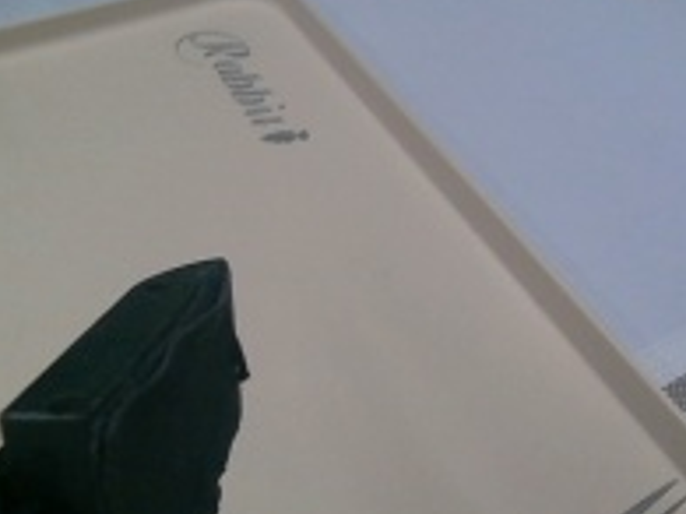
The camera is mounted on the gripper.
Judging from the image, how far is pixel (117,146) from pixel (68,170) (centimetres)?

2 centimetres.

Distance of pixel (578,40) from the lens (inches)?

15 inches.

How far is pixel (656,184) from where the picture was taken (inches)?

13 inches.

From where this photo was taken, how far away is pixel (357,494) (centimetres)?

23 centimetres.

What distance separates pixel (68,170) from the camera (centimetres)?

33 centimetres.

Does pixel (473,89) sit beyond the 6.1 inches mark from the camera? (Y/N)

Y.

